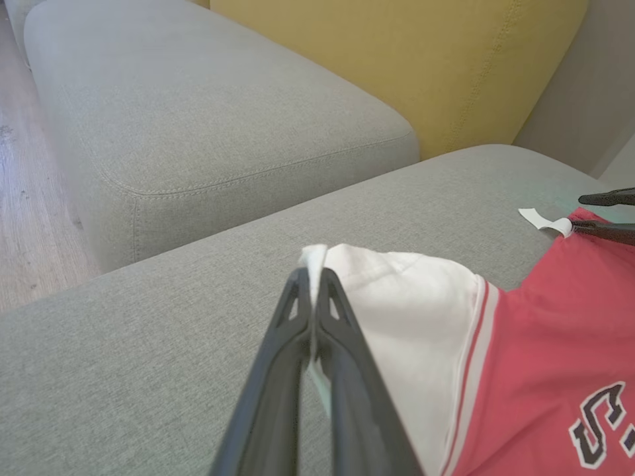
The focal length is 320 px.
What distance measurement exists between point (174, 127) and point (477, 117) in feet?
1.802

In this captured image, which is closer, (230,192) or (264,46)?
(230,192)

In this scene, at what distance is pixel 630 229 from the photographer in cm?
28.9

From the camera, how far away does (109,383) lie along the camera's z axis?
0.557ft

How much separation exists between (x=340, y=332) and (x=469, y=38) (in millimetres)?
651

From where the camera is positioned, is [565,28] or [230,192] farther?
[565,28]

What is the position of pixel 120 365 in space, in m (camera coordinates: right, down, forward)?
(-0.113, 0.074, 0.178)

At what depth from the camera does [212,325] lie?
0.671 feet

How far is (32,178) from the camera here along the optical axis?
848mm

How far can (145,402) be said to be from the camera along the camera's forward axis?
163mm

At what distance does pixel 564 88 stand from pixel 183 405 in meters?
0.926

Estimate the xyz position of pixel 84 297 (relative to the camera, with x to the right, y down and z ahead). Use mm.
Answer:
(-167, 42, 223)

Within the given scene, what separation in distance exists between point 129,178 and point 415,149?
0.496 meters

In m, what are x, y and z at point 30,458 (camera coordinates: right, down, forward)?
(-0.135, 0.104, 0.137)

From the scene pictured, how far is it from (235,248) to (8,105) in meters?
1.426

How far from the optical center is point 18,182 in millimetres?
831

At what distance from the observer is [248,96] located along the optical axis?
520 millimetres

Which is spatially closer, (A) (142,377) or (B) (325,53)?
(A) (142,377)

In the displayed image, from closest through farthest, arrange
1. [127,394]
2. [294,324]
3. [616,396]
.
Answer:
1. [294,324]
2. [127,394]
3. [616,396]

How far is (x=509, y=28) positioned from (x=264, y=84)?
412 millimetres

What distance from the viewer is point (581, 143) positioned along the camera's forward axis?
28.71 inches

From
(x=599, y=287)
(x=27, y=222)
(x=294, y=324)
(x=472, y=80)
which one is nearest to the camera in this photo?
(x=294, y=324)

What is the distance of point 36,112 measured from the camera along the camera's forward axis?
110.5 cm
